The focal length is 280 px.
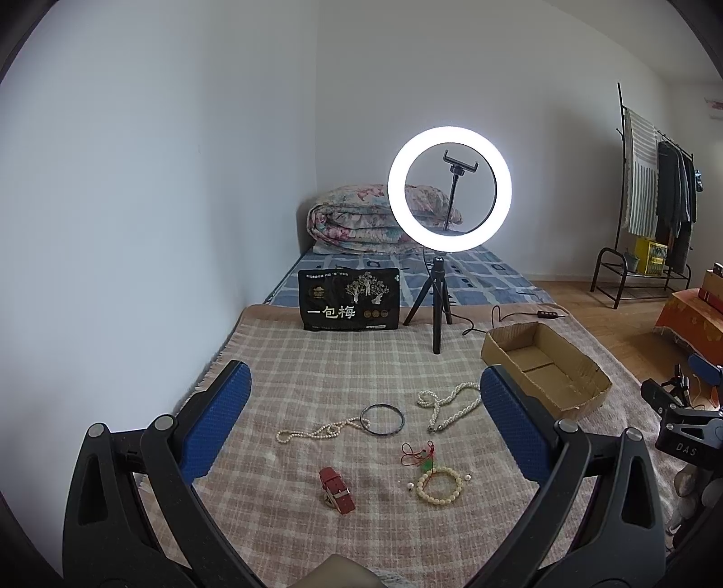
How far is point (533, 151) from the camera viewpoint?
59.19 inches

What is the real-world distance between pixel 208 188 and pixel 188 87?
0.229 m

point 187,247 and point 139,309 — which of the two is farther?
point 187,247

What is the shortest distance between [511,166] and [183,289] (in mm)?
1923

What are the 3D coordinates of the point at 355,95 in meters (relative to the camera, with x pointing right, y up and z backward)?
(-0.046, 1.179, -1.440)

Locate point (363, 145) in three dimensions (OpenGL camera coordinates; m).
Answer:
(0.001, 0.859, -1.569)

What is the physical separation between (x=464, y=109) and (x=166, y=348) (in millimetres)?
1901

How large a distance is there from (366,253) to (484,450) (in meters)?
1.095

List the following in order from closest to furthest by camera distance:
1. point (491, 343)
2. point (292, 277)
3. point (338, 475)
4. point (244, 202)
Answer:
1. point (338, 475)
2. point (491, 343)
3. point (244, 202)
4. point (292, 277)

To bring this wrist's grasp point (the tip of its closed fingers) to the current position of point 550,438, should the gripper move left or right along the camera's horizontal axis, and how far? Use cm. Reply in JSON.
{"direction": "right", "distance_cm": 5.4}

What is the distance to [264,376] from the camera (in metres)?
0.488

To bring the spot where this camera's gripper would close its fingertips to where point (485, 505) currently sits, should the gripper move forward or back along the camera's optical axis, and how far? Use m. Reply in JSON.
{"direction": "forward", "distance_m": 0.111}

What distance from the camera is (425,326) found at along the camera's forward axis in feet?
2.197

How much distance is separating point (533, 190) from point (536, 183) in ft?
0.183

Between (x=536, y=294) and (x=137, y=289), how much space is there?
3.666 feet

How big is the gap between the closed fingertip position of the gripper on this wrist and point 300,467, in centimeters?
29.2

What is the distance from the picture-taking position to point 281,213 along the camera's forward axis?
1014 millimetres

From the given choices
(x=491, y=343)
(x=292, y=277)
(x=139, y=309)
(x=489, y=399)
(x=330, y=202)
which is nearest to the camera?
(x=489, y=399)

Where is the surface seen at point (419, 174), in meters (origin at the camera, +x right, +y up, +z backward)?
(0.351, 0.690, -1.622)

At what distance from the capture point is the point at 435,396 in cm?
42.6

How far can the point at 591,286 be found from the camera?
1.645 meters

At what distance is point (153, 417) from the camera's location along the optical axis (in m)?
0.317

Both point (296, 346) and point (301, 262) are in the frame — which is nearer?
point (296, 346)

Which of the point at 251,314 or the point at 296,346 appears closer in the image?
the point at 296,346

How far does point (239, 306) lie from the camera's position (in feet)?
2.236

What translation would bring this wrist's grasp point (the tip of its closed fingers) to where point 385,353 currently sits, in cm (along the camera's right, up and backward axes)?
(4.6, -10.8, -43.7)

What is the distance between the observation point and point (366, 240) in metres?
1.301
